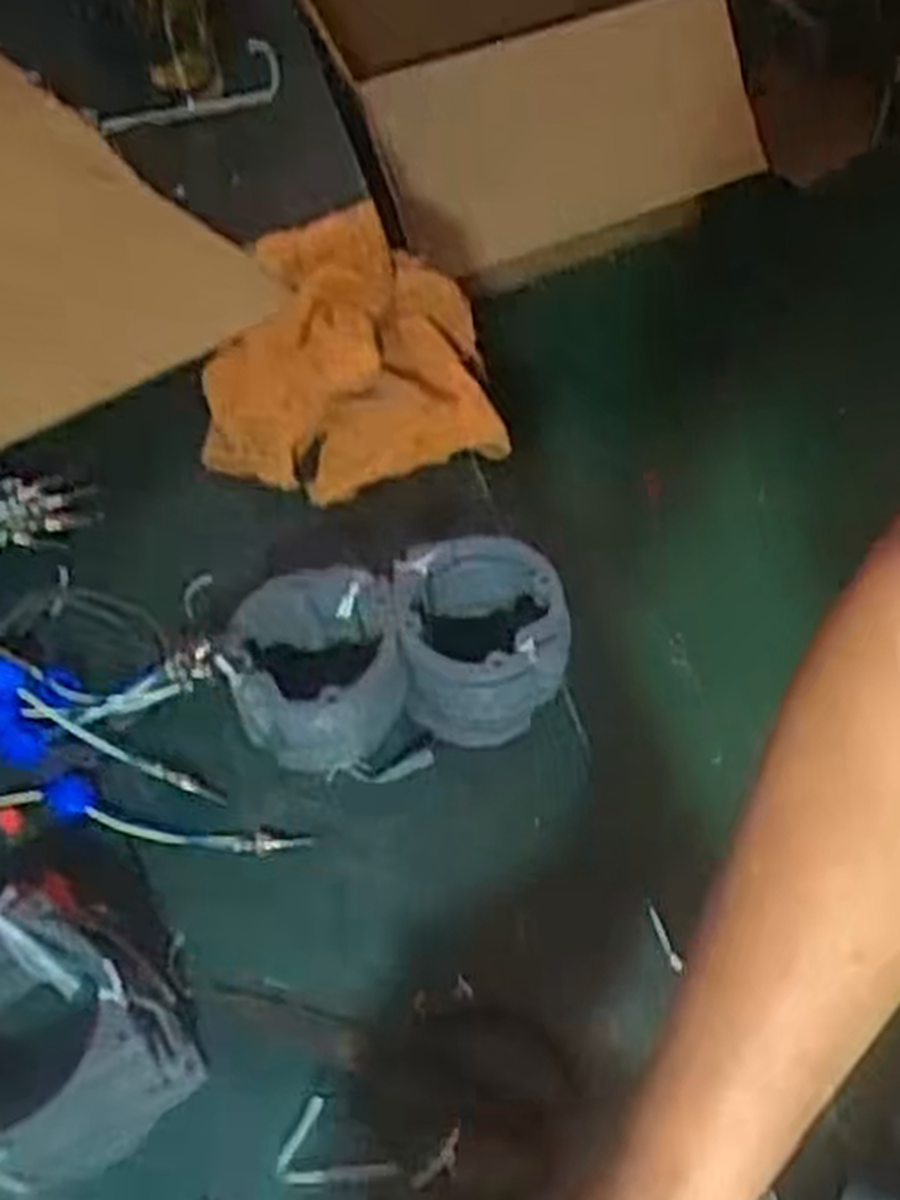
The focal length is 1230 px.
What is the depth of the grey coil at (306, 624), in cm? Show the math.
Opposite edges: (316, 568), (316, 774)
Real span ≈ 12.6 cm
Span in the image = 774 − 568 = 206 px
Distance = focal length × real span / span in the image = 1230 × 12.6 / 206 = 75.2 cm
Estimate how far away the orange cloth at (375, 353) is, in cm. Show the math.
Opposite edges: (203, 441), (510, 441)
Real span ≈ 23.2 cm
Span in the image = 510 − 203 = 307 px
Distance = focal length × real span / span in the image = 1230 × 23.2 / 307 = 93.0 cm
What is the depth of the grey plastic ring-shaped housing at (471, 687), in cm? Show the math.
Opposite edges: (481, 536), (481, 748)
Real span ≈ 13.2 cm
Span in the image = 748 − 536 = 212 px
Distance = focal length × real span / span in the image = 1230 × 13.2 / 212 = 76.6 cm
